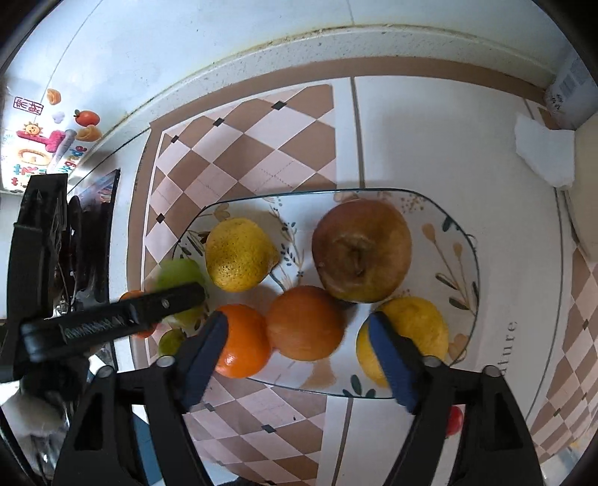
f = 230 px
The brown pear at x=361, y=251 measures 0.060 meters across.
Of the brown pear at x=361, y=251 and the orange at x=305, y=323, the more distant from the viewpoint is the orange.
The estimated distance from the brown pear at x=361, y=251 to the orange at x=305, y=323 is 0.059 meters.
